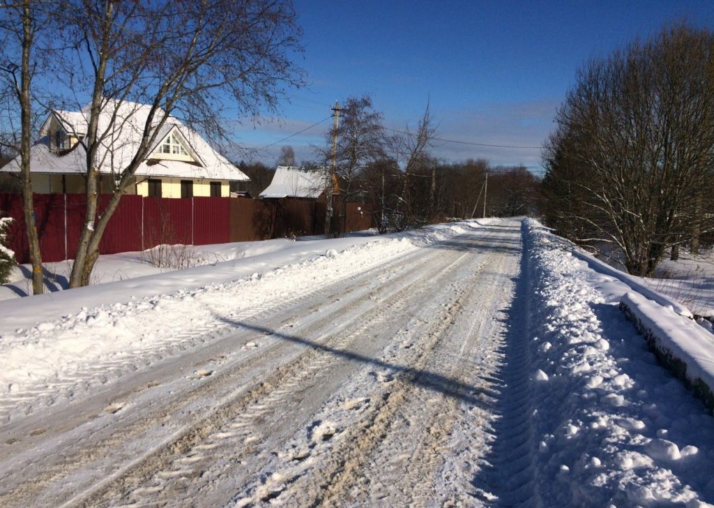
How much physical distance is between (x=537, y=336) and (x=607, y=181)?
39.8 ft

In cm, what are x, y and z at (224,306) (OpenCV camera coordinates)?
(-226, 89, 761)

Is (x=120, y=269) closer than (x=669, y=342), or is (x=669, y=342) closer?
(x=669, y=342)

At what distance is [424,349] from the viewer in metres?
5.84

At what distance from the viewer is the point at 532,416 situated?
3.92 m

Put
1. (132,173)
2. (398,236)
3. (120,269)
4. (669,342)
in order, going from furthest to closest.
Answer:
(398,236) > (120,269) > (132,173) > (669,342)

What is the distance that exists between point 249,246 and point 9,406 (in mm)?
15727

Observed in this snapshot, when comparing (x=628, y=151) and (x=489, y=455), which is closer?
(x=489, y=455)

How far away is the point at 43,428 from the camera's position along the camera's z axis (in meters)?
3.63

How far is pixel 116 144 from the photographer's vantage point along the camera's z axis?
908 inches

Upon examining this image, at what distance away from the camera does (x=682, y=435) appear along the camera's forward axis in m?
3.18

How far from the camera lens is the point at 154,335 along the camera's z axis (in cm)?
598

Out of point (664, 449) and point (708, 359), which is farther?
point (708, 359)

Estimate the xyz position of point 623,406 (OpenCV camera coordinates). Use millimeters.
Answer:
(2198, 1259, 3701)

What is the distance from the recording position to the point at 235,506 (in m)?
2.78

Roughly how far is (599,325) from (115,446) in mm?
5868

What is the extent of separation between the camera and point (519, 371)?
16.8 feet

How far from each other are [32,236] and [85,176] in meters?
1.89

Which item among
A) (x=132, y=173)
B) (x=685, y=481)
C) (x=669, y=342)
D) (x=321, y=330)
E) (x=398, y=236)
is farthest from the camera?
(x=398, y=236)

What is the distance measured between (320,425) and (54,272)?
12.5 meters

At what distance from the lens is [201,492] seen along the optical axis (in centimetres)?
291

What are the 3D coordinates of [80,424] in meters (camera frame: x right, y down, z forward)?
(-2.28, 1.41, 3.70)

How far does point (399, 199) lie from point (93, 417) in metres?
24.8
